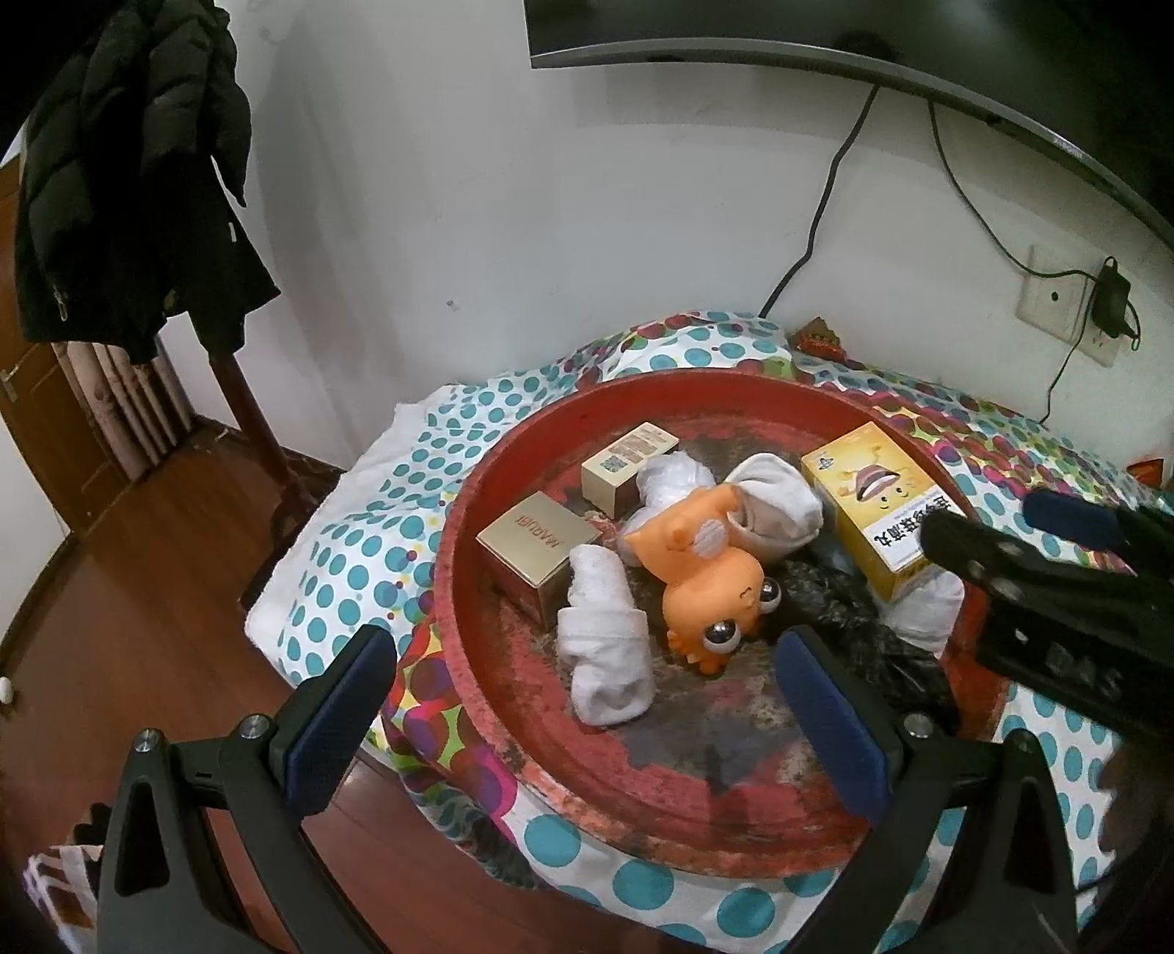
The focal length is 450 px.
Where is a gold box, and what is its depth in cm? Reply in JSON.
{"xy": [533, 547], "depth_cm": 20.7}
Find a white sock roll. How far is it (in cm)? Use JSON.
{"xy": [606, 654], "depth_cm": 16.9}
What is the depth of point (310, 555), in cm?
43.6
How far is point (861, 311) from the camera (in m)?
0.39
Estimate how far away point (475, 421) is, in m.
0.61
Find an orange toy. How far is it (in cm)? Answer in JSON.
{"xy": [705, 588], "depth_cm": 18.5}
